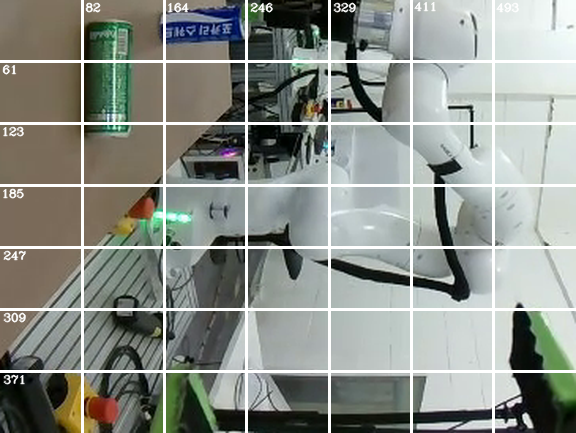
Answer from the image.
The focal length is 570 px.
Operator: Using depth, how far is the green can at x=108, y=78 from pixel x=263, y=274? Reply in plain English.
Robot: Pixel x=263, y=274 lies at a distance from the green can at x=108, y=78 of about 401 cm.
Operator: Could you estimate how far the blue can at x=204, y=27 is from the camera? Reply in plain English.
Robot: The estimated depth of the blue can at x=204, y=27 from the camera is 80 cm.
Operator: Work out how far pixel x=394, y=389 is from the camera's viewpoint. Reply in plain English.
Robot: The picture puts pixel x=394, y=389 at a depth of 122 cm.
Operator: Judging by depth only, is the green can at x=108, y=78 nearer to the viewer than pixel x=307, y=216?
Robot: Yes
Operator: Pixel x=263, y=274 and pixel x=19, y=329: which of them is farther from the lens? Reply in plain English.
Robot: Of pixel x=263, y=274 and pixel x=19, y=329, the more remote from the camera is pixel x=263, y=274.
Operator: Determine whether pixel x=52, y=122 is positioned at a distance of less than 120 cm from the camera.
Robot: Yes
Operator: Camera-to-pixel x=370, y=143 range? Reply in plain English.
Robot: In camera coordinates, pixel x=370, y=143 has a depth of 293 cm.
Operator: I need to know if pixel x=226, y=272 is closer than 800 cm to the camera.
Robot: Yes
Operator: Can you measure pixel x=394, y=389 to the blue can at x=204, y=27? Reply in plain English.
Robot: The blue can at x=204, y=27 lies at a distance from pixel x=394, y=389 of about 86 cm.
